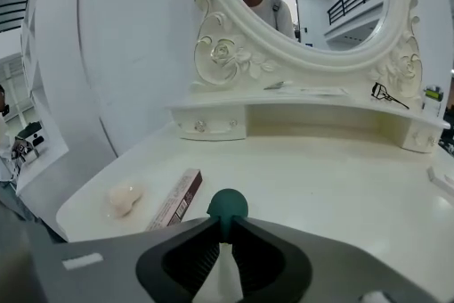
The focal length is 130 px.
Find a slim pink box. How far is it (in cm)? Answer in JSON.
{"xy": [176, 199], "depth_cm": 13.8}
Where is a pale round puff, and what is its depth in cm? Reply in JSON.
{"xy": [124, 199], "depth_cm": 14.0}
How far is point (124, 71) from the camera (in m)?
0.422
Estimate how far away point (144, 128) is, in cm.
54.3
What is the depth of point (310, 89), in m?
0.251
